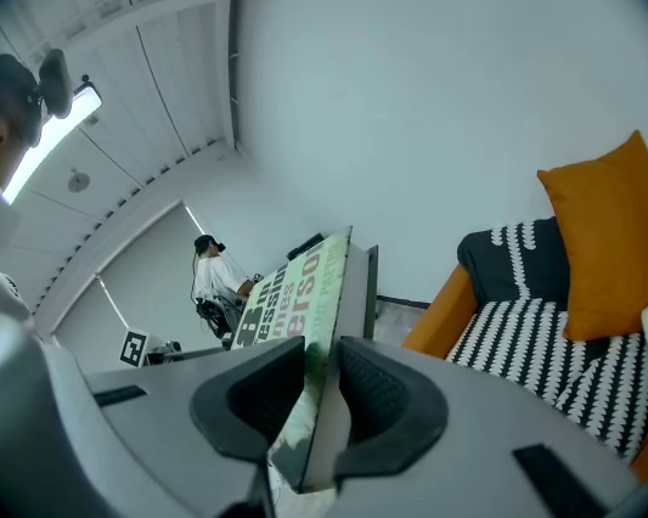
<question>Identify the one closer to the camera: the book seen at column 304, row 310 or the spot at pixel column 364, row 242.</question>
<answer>The book seen at column 304, row 310.</answer>
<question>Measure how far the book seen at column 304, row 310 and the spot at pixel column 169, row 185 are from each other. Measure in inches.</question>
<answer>118 in.</answer>
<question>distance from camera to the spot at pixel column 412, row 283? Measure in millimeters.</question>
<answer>1366 mm.</answer>
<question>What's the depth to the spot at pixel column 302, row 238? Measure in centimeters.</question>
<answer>247 cm.</answer>
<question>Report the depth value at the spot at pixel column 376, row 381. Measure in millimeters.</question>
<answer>76 mm.</answer>
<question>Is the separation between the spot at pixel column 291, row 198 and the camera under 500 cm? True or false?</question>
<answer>True.</answer>
